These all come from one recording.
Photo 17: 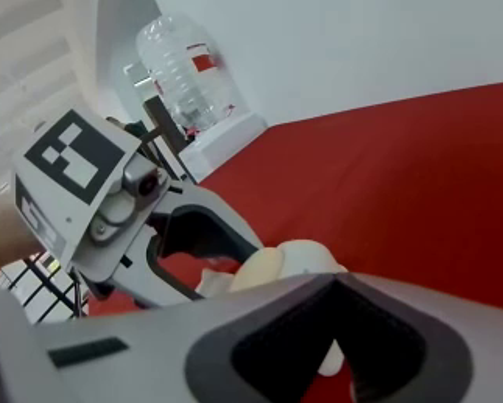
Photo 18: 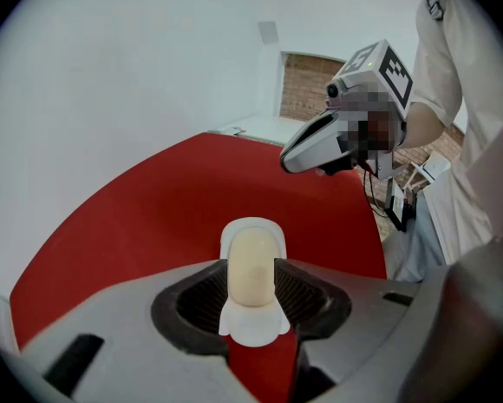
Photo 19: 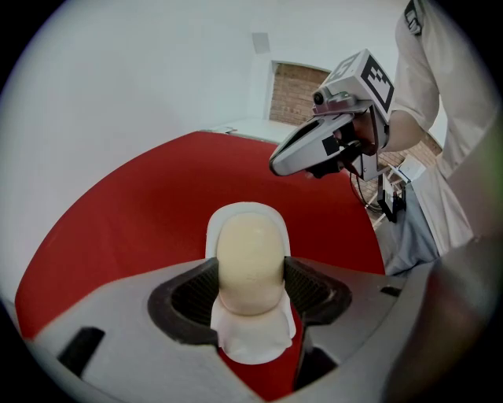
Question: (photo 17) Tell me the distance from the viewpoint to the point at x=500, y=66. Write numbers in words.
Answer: twenty-four centimetres

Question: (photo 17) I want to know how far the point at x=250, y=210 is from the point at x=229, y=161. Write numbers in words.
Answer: forty-two centimetres

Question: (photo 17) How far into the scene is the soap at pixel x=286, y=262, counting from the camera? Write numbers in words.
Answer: eighteen centimetres

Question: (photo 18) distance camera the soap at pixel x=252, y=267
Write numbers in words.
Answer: fourteen centimetres

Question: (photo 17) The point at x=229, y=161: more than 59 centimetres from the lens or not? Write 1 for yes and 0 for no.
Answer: 1

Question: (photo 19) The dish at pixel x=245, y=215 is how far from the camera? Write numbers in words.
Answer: ten centimetres

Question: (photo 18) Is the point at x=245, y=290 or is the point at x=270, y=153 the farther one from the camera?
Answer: the point at x=270, y=153

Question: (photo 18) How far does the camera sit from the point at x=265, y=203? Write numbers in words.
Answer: thirty centimetres

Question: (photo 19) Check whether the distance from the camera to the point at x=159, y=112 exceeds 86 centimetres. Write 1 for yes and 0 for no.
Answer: 0

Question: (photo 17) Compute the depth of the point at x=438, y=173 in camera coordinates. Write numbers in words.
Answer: twenty-three centimetres

